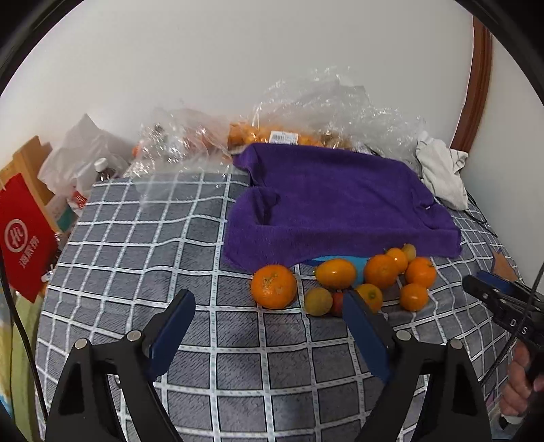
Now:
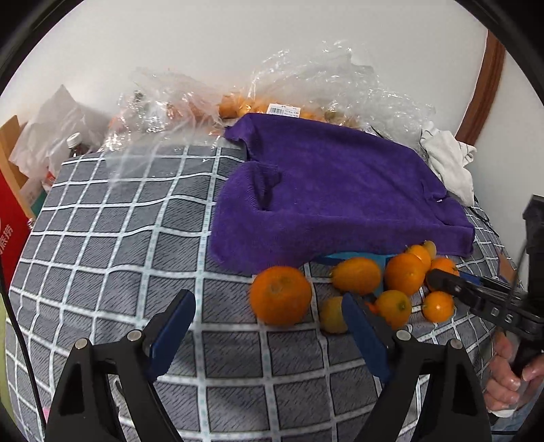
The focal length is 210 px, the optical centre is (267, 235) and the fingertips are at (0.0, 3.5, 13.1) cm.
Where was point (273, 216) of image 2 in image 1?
[271, 229]
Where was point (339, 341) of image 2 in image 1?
[320, 323]
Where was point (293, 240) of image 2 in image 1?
[288, 247]
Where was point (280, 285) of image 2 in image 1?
[272, 278]
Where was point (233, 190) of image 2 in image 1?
[240, 210]
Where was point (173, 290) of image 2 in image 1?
[195, 283]
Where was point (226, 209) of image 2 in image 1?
[235, 225]
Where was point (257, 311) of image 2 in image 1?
[256, 299]
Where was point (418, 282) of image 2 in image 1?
[390, 277]
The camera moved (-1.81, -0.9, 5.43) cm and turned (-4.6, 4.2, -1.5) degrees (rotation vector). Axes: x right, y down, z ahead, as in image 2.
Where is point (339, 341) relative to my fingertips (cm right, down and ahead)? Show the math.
Same point in image 1: (320, 323)
Lens distortion: too large to triangulate
Depth: about 13.0 cm
Right of the camera: about 5.1 cm
Down from the camera: about 7.6 cm
Offset = (right, down, depth) - fingertips = (5.1, 7.6, 13.0) - (0.0, 3.5, 13.1) = (5.1, 4.1, -0.1) cm
Between the fingers? no
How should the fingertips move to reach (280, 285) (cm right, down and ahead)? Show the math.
Same point in image 1: (272, 278)
Lens distortion: small
With the camera's turn undone = (272, 278) rotated by (4.6, -4.2, 1.5) degrees = (256, 261)
Shift in x = 256 - 280 = -24 px
Pixels from centre = 256 - 267 = -11 px
Depth = (focal length * move right - pixels from centre * move ahead) / shift = (210 * (-1.81) - (-11) * 5.43) / (-24) = (-380.1 - (-59.73)) / (-24) = -320.37 / (-24) = 13.3 cm
Right of the camera = (x - centre x) * depth / focal length = (280 - 267) * 13.3 / 210 = 0.8 cm
Down from the camera = (y - centre y) * depth / focal length = (285 - 235) * 13.3 / 210 = 3.2 cm
Offset = (right, down, depth) - fingertips = (0.8, 3.2, 13.3) - (0.0, 3.5, 13.1) = (0.8, -0.3, 0.2) cm
Between the fingers? yes
